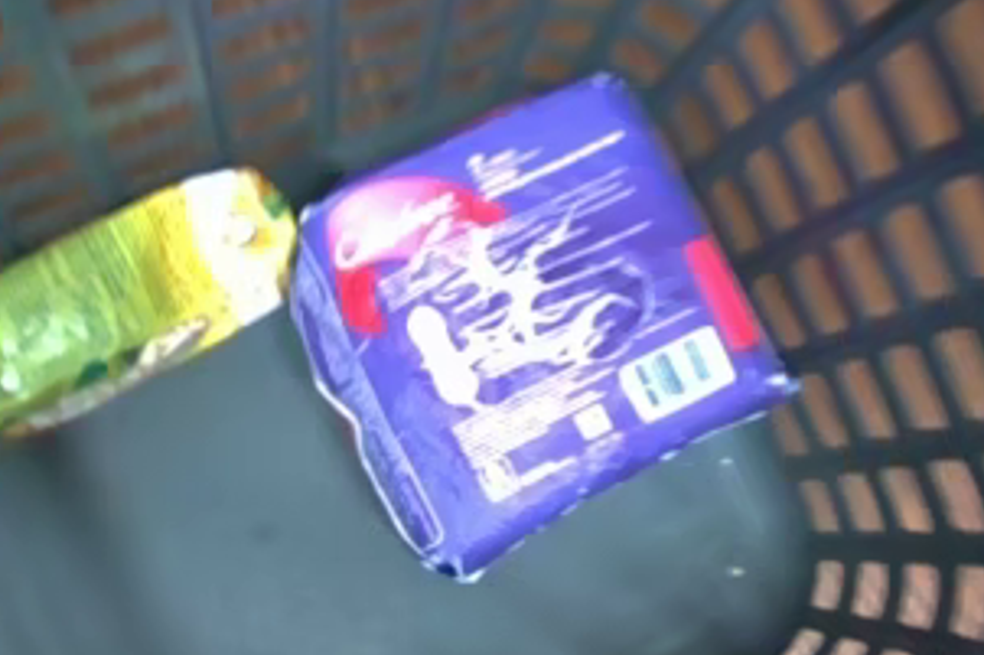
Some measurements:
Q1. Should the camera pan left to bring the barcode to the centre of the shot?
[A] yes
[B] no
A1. B

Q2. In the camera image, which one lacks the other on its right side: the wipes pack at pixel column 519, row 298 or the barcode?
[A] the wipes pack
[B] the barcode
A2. B

